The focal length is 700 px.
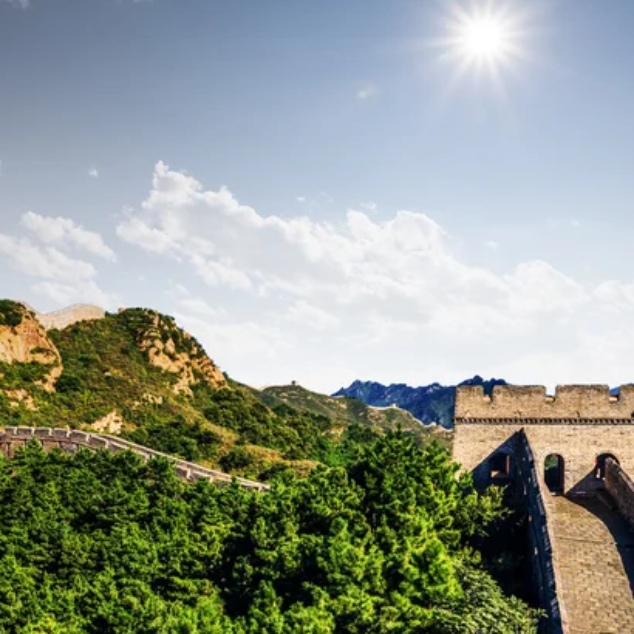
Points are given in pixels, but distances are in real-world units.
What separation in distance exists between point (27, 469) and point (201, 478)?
8566 mm

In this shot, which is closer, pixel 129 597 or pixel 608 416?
pixel 129 597

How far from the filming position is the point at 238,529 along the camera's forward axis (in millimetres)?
25879

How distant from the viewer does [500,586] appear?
836 inches

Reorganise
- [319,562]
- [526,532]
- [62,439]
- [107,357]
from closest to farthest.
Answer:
[319,562]
[526,532]
[62,439]
[107,357]

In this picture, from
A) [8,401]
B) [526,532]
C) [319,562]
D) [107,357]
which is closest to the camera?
[319,562]

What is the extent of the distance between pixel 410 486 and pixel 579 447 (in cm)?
955

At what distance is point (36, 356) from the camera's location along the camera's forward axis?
6197 centimetres

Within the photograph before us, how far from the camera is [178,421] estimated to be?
6218cm

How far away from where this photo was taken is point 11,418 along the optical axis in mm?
51760

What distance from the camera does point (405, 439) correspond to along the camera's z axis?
92.3 ft

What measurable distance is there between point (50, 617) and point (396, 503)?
39.5 ft

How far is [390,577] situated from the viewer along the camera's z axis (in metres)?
19.7

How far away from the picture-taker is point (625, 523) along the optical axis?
2526cm

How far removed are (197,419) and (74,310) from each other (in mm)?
20355

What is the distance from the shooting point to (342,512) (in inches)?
904

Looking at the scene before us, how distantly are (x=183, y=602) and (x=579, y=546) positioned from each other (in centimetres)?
1289

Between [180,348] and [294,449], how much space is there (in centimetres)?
2145

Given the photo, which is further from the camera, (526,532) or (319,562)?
(526,532)

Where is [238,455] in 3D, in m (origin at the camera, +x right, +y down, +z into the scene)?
(-5.85, 10.36, 52.18)

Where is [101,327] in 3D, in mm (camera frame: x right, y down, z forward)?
(-23535, 1151, 75787)

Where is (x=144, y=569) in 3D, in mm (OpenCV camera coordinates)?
(-5909, 8671, 23756)

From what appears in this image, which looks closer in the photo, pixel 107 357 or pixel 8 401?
pixel 8 401
